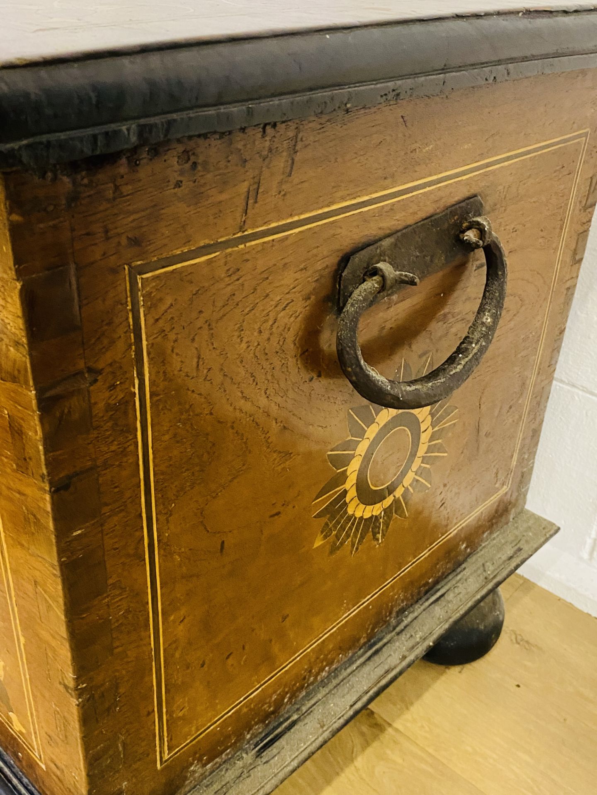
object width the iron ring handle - 142 millimetres
